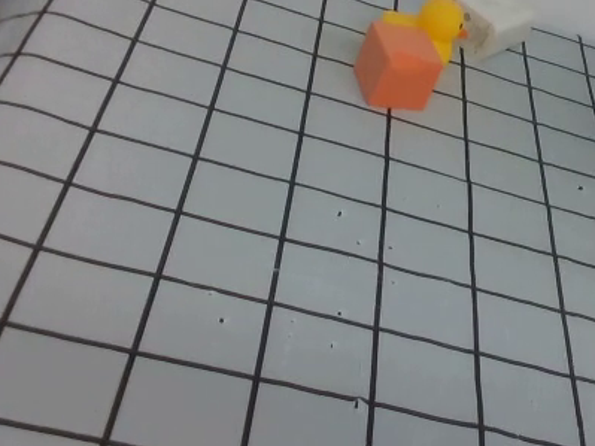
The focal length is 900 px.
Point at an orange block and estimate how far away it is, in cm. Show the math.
Position in the image: (397, 64)
Opposite edges: (392, 107), (405, 25)
Apparent size = √((405 − 392)² + (107 − 25)²) = 83 px
True size ≈ 5.1 cm
Depth = focal length × true size ÷ apparent size = 900 × 5.1 ÷ 83 = 55.3 cm
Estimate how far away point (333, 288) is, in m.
0.420
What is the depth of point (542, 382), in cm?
42.3
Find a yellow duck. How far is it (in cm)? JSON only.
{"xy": [440, 17], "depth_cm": 58.3}
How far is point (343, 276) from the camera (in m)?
0.428
